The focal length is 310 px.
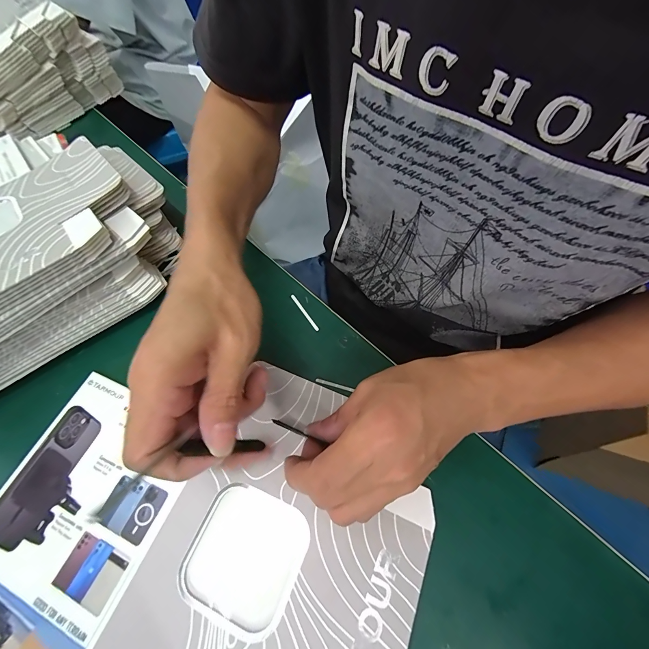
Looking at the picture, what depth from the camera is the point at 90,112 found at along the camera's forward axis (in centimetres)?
45.2

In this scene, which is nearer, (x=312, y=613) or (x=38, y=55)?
(x=312, y=613)

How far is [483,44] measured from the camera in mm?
141

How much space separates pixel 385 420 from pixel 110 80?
1.929 ft

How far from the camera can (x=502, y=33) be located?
0.443ft

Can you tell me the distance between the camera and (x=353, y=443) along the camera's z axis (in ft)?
0.541

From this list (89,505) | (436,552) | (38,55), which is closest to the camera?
(436,552)

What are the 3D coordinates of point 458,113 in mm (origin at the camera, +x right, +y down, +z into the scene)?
(72, -113, 168)

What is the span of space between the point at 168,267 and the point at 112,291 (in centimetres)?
5.9

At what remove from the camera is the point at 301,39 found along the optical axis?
8.50 inches

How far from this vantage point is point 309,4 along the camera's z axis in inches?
7.66

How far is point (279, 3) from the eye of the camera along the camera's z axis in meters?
0.208

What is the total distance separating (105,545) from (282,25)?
0.370 m

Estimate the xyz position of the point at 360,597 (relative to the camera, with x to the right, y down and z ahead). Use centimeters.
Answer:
(2.1, 16.1, 18.6)

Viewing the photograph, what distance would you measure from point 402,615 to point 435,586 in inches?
0.99

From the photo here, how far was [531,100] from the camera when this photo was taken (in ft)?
0.472

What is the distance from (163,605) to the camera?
0.188m

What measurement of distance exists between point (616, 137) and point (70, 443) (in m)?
0.372

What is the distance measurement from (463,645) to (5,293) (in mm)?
360

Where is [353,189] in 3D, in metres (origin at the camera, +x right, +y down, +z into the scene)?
(0.024, -0.114, 0.264)

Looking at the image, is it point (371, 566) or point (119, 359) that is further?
point (119, 359)

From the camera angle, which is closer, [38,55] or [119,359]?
[119,359]

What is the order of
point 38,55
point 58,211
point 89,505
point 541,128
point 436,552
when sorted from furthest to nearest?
point 38,55 > point 58,211 > point 89,505 > point 436,552 > point 541,128
